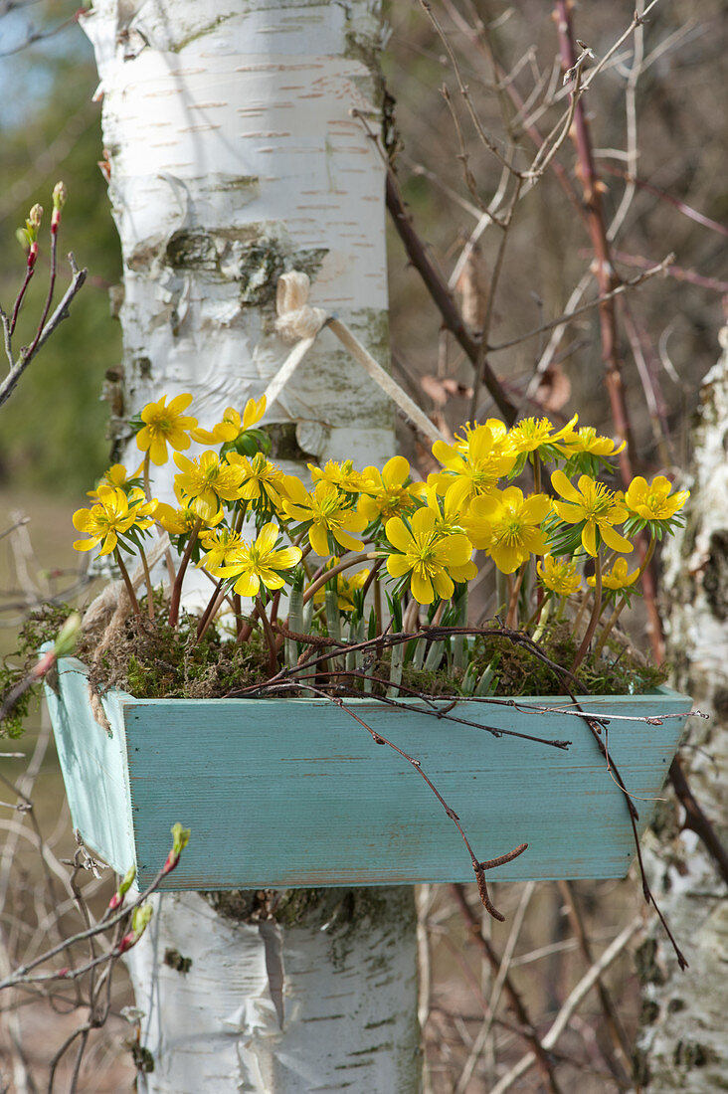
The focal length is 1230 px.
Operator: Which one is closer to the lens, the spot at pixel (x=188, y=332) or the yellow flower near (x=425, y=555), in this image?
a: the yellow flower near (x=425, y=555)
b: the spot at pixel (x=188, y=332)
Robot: a: the yellow flower near (x=425, y=555)
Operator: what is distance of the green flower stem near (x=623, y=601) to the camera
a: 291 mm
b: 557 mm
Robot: b: 557 mm
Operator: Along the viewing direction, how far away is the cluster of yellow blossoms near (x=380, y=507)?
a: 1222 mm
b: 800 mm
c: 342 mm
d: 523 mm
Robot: d: 523 mm
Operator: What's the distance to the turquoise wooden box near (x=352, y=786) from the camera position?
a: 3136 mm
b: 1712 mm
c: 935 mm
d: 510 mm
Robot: d: 510 mm
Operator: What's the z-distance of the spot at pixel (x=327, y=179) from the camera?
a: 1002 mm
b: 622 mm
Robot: b: 622 mm
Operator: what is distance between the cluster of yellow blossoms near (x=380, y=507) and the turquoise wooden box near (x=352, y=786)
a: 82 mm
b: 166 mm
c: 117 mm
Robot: c: 117 mm
